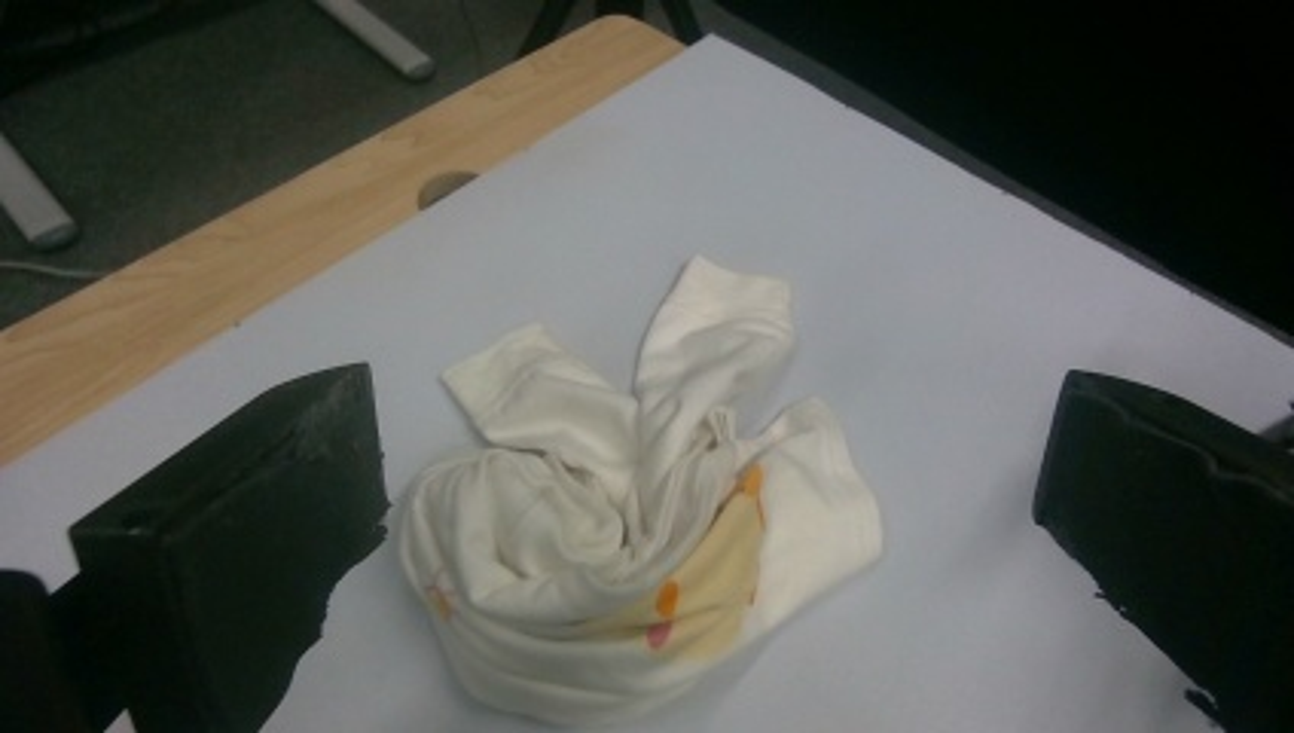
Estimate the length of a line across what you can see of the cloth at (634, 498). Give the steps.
True size: about 19.9 cm
Edge pixels: (416, 588), (831, 418)
Size in the image = sqrt((831 - 416)^2 + (588 - 418)^2) = 448 px
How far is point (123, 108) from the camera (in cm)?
132.6
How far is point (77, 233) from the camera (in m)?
1.149
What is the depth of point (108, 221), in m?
1.175
